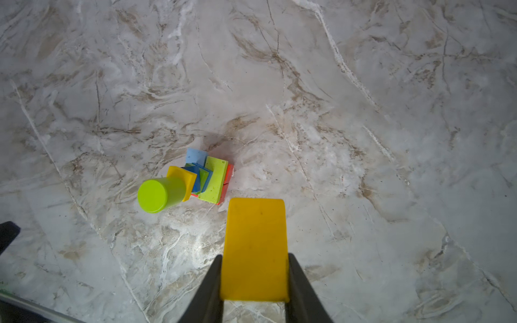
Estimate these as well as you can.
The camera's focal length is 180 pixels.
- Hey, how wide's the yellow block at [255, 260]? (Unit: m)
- Something like 0.029m.
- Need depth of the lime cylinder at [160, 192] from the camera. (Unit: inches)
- Looks like 6.5in.
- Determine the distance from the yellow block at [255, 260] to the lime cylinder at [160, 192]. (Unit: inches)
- It's about 4.8in.
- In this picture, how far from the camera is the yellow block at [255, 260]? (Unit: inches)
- I'd say 3.2in.
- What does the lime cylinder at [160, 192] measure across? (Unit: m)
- Maybe 0.027m.
